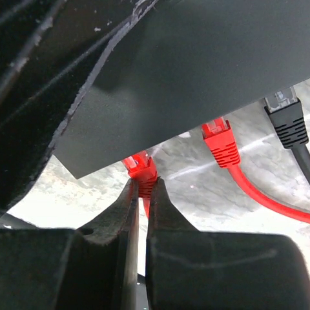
<question>Camera-to-black plug at pixel [286, 116] range?</question>
<answer>Approximately 4.3 inches</answer>
<question>What's the camera's distance to the surface at [183, 35]?</question>
<answer>Approximately 3.5 inches</answer>
<question>does the surface at [249, 117] sit closer to the lens than the surface at [31, 232] does
(Y/N)</question>
<answer>N</answer>
<question>How far is the red plug at pixel [141, 165] to the black plug at pixel [286, 116]?</question>
<answer>Approximately 2.8 inches</answer>
<question>Quick one: depth of the red plug at pixel [141, 165]?</question>
<answer>Approximately 5.2 inches</answer>
